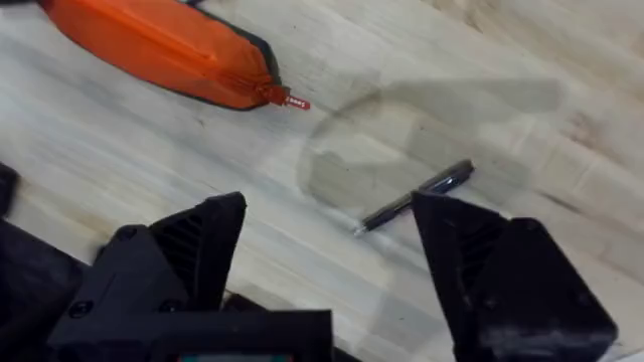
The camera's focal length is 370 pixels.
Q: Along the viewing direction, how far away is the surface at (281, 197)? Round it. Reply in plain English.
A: In camera coordinates, the surface at (281, 197) has a depth of 41 centimetres.
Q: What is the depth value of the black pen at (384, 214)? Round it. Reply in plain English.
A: Along the camera's viewing axis, the black pen at (384, 214) is 40 centimetres out.
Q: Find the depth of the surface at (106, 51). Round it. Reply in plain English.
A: The distance from the camera to the surface at (106, 51) comes out to 34 centimetres.
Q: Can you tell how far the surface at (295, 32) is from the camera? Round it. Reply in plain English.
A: The camera is separated from the surface at (295, 32) by 37 centimetres.
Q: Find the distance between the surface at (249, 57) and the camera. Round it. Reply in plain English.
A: The distance from the camera to the surface at (249, 57) is 33 centimetres.
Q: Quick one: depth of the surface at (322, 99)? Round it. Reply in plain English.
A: In camera coordinates, the surface at (322, 99) has a depth of 38 centimetres.
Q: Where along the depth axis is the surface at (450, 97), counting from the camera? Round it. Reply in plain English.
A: The distance from the camera to the surface at (450, 97) is 37 centimetres.
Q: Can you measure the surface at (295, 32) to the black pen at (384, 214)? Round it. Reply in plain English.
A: The 3D distance between the surface at (295, 32) and the black pen at (384, 214) comes to 21 centimetres.
